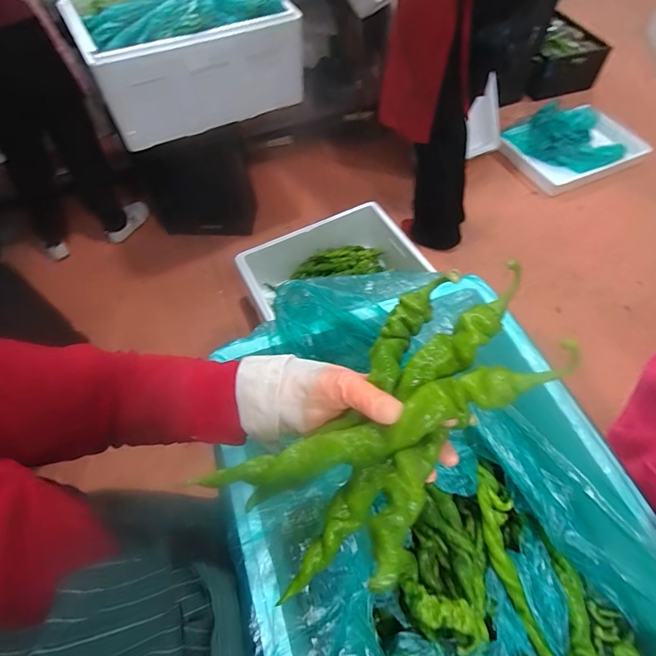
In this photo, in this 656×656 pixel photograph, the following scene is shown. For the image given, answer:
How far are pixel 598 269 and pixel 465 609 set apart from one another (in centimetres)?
178.3

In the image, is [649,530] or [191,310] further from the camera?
[191,310]

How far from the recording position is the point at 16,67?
1386 mm

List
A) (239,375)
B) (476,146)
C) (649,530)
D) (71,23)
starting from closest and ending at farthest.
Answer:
(239,375) < (649,530) < (71,23) < (476,146)

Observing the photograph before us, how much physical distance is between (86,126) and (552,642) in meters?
2.170

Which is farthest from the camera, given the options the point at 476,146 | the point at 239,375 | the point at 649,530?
the point at 476,146

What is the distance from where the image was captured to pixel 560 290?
168.5 cm

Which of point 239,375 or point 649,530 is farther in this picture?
point 649,530

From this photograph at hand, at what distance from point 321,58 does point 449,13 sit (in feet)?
3.720

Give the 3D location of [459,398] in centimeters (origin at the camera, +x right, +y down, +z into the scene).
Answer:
(10.5, 5.6, 31.8)

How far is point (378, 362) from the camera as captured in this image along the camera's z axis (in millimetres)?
350

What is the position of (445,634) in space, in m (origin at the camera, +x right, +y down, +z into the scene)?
(0.143, 0.375, 0.487)

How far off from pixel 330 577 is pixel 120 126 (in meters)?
1.279

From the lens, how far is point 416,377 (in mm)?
344

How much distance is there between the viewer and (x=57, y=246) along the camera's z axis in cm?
183.1

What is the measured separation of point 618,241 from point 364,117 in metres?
1.401

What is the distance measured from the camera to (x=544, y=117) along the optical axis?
2115mm

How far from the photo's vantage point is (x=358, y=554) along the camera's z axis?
45.2 cm

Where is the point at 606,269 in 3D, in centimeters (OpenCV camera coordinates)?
(125.5, -26.2, 179.9)

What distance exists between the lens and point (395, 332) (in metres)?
0.370

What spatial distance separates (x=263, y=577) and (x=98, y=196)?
6.605ft

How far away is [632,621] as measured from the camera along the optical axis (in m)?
0.492

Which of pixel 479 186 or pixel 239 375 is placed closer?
pixel 239 375
